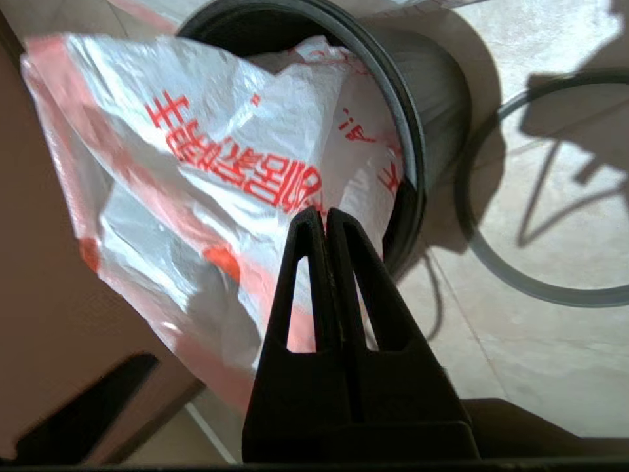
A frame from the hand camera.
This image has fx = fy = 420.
**Question:** What's the distance from my viewpoint to the spot at pixel (597, 151)?
**Answer:** 44.3 cm

**Question:** In three-dimensional space, how far apart are the spot at pixel (62, 388) and the spot at pixel (597, 151)?
**Answer:** 89.5 cm

**Question:** How far does the spot at pixel (599, 90) lie from the point of view of this shot?
**Answer:** 42.4 cm

**Question:** Going by depth from the camera, is the spot at pixel (62, 388) the nearer one relative to the spot at pixel (455, 57)?
**Answer:** no

**Question:** In three-dimensional space, how far apart are the spot at pixel (411, 292) and the spot at pixel (455, 57)?
**Answer:** 31.7 cm

**Question:** Compute the norm of the vector from the spot at pixel (544, 35) to the spot at pixel (546, 179).
**Answer:** 14.7 cm

